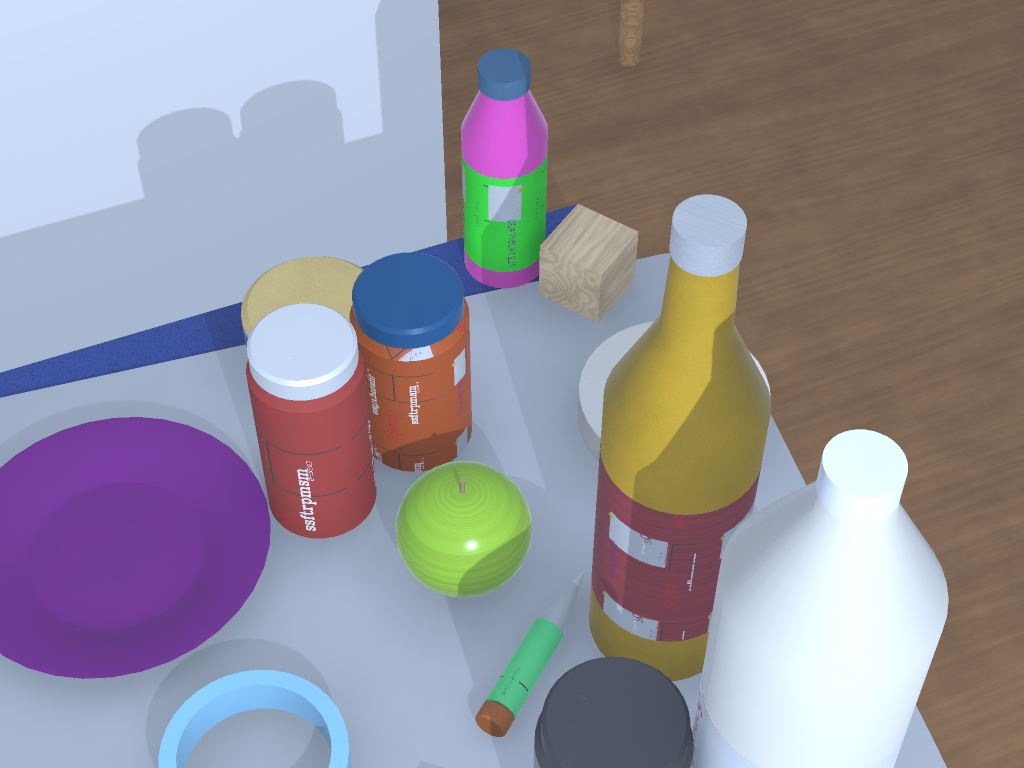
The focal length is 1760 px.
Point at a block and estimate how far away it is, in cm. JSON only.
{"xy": [587, 263], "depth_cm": 104.9}
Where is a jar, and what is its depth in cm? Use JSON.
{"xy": [414, 359], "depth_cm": 92.2}
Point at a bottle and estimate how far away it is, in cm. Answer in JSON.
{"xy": [822, 622], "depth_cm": 64.4}
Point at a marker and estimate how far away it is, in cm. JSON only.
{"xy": [526, 665], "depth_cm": 90.4}
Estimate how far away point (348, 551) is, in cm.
96.9
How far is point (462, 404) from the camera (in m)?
0.975
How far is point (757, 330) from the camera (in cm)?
198.0
